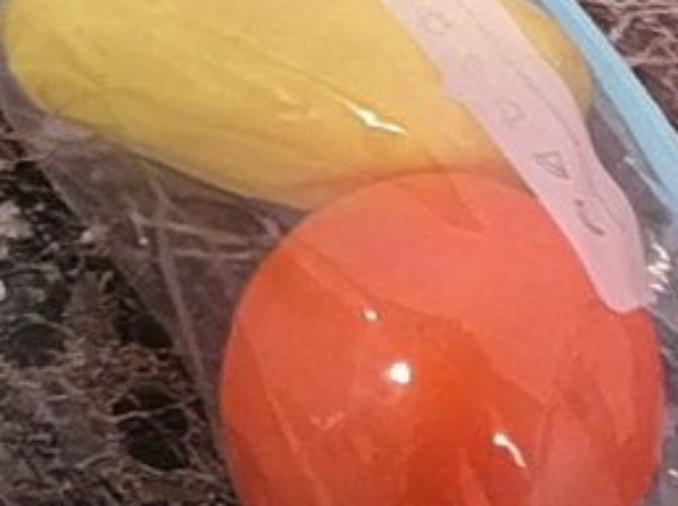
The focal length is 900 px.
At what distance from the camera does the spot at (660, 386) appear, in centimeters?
13.8 centimeters
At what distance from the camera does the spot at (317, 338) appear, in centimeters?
12.7 centimeters
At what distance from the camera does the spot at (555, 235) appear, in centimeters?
13.4 centimeters
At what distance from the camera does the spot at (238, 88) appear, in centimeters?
14.9 centimeters
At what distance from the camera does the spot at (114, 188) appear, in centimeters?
20.0 centimeters
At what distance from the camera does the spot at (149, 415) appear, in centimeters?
18.7 centimeters
